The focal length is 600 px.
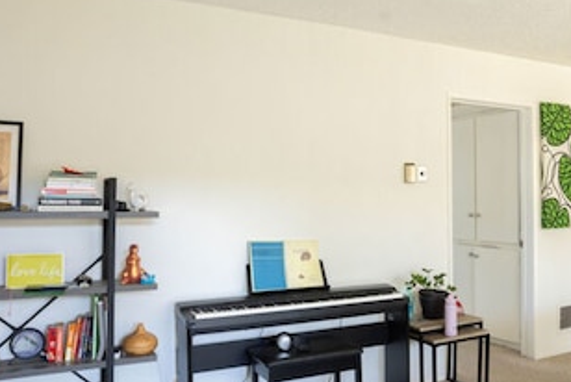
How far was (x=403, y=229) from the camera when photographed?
13.2 feet

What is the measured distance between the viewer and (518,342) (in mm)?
4749

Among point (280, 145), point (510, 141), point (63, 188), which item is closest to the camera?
point (63, 188)

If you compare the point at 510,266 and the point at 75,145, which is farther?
the point at 510,266

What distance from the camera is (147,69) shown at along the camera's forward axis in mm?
3477

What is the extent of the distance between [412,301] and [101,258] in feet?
6.32

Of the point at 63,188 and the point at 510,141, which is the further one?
the point at 510,141

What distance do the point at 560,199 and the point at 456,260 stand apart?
1.22 metres

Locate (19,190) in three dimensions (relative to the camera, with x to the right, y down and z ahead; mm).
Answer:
(-1260, -2, 3262)

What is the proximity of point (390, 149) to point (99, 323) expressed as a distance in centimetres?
202

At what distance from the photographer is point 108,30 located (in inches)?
135

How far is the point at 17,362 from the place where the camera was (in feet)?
10.2

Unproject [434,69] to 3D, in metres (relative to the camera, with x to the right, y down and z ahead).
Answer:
(1.06, -0.86, 4.11)

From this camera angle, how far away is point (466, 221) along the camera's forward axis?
210 inches

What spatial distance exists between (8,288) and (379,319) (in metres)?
2.00

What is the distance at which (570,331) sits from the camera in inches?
185

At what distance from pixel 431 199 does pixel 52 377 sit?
2.46 m

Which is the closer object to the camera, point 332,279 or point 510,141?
point 332,279

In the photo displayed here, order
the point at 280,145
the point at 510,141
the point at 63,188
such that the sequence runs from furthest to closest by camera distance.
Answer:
the point at 510,141 > the point at 280,145 > the point at 63,188

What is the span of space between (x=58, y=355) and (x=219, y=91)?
5.21 feet

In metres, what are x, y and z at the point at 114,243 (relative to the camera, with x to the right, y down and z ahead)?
(-0.79, 0.25, 3.08)

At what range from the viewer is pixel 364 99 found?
3.91 metres

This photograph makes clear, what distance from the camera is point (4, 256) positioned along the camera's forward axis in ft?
10.6
